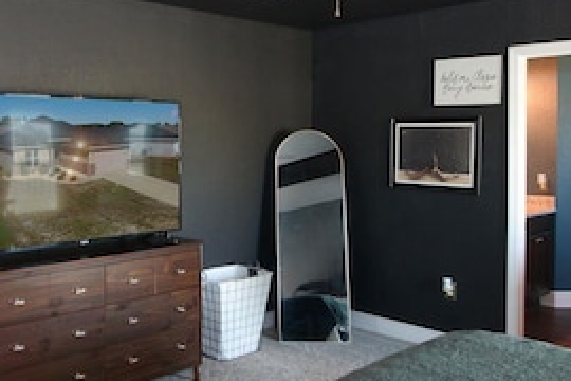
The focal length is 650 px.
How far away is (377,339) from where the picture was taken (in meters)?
4.92

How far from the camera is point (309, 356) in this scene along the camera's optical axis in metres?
4.47

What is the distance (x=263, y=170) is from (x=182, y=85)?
1.02 metres

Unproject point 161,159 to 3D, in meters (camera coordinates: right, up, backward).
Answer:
(-0.80, 0.20, -4.02)

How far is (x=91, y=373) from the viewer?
334 centimetres

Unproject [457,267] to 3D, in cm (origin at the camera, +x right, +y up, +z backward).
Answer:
(115, -52, -468)

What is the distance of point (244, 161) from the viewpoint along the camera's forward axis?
16.1 ft

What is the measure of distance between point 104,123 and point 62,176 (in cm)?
42

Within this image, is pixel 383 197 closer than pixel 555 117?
Yes

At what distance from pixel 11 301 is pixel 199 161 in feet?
6.14

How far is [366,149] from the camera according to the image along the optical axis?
508 centimetres

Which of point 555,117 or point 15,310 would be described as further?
point 555,117

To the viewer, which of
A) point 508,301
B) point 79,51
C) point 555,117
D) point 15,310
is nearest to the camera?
point 15,310

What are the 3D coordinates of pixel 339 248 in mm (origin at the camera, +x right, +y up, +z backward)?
(374, -422, -4933)

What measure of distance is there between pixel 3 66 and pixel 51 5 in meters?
0.49

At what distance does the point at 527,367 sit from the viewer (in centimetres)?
229

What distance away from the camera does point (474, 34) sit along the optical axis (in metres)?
4.47

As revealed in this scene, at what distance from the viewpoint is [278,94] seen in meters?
5.12

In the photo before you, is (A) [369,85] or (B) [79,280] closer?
(B) [79,280]

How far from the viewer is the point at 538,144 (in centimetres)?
603

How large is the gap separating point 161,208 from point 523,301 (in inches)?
94.8

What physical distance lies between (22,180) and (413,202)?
9.17 feet

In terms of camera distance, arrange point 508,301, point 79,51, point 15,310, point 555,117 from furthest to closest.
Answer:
point 555,117, point 508,301, point 79,51, point 15,310
